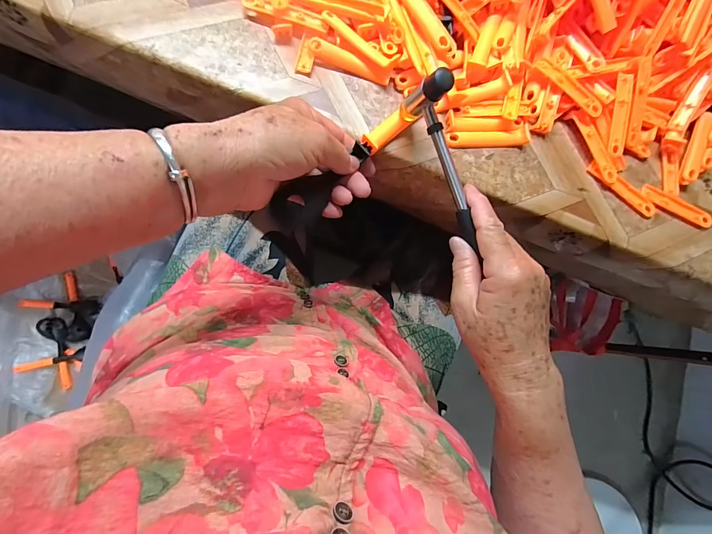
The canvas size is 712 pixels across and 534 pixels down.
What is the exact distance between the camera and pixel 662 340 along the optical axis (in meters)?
1.205

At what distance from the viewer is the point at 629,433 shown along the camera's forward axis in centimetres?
118.2

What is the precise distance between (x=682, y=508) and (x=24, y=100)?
1889mm

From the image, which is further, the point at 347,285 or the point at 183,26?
the point at 347,285

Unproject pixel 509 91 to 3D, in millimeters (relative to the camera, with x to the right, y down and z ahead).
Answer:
(143, -164, 328)

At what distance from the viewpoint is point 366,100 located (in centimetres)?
31.8

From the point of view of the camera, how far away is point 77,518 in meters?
0.135

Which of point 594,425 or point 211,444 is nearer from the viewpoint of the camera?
point 211,444

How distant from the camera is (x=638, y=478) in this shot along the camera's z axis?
1.155 metres

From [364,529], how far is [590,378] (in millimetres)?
1305

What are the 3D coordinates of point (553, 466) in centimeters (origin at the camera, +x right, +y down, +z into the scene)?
(14.8, 15.0, 26.5)

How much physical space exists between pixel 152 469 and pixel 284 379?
74 mm

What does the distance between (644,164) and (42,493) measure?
50.5 centimetres

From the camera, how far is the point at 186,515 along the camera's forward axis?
15.8cm

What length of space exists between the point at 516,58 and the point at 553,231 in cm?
16.4

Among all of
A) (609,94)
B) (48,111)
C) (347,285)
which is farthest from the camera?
(48,111)

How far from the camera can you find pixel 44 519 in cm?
12.7

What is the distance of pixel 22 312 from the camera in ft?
2.763

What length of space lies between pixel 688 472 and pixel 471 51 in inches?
55.23

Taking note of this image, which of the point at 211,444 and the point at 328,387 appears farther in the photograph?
the point at 328,387

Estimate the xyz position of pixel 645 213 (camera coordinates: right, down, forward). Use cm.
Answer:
(28.5, -5.2, 34.7)

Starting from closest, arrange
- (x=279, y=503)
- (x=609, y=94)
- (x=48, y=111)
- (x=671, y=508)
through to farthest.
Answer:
(x=279, y=503) < (x=609, y=94) < (x=48, y=111) < (x=671, y=508)

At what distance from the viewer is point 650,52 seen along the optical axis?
331mm
